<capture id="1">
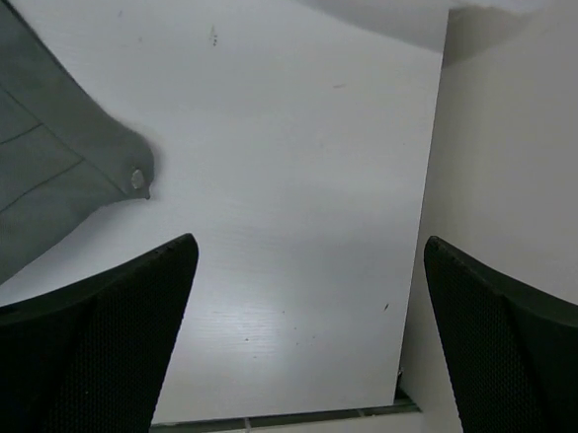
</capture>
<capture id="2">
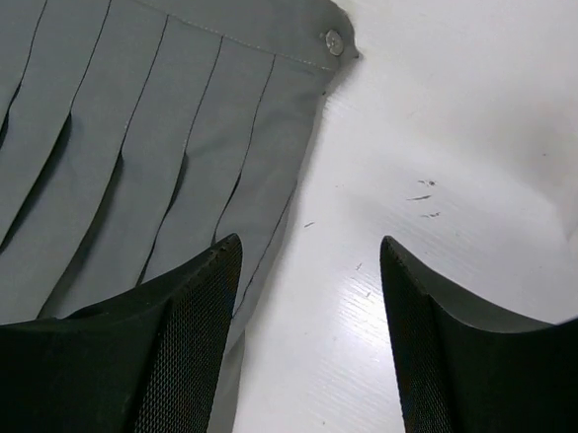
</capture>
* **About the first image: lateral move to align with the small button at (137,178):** Left 14 cm
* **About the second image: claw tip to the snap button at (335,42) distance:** 14 cm
